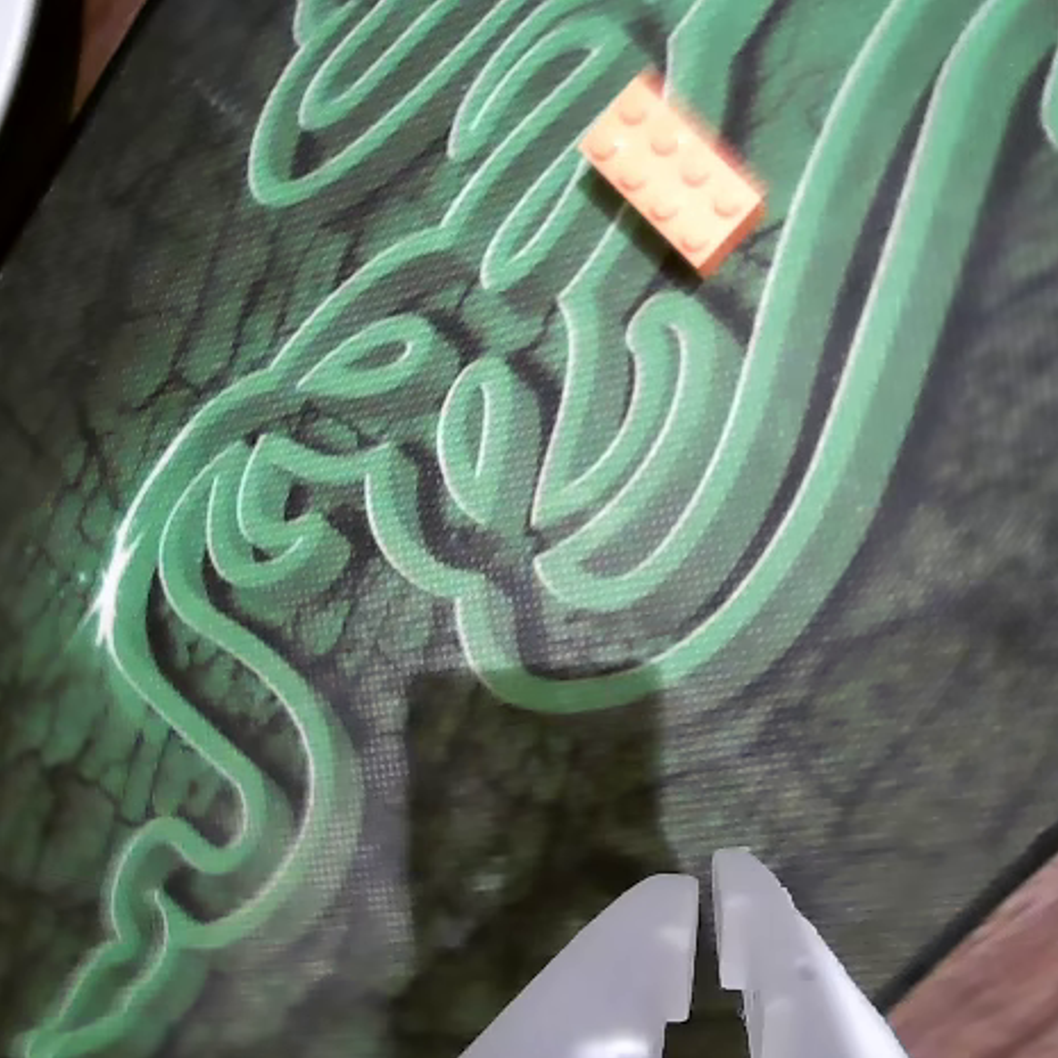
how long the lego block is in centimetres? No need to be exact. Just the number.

4

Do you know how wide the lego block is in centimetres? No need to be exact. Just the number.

2

